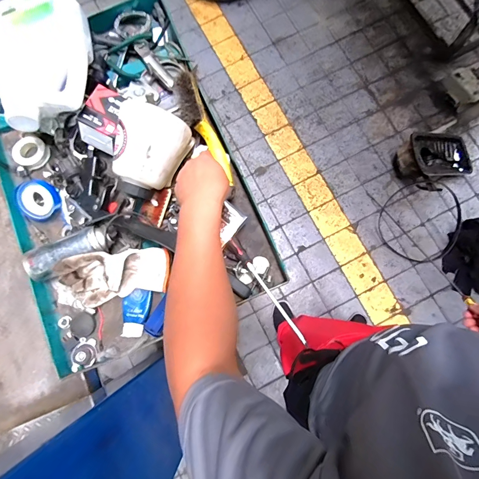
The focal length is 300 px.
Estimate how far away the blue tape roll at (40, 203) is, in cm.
59.6
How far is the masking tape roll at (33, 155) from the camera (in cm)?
62.5
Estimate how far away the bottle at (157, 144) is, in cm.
52.6
